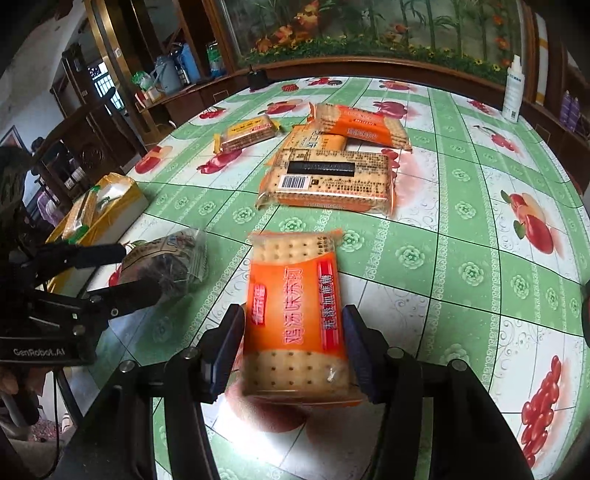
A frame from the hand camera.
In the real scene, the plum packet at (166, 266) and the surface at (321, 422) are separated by 5.5 inches, point to point.
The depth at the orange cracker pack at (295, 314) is 4.5 inches.
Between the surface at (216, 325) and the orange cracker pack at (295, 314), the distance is 2.5 inches.
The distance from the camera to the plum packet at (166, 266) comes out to 5.5 inches.
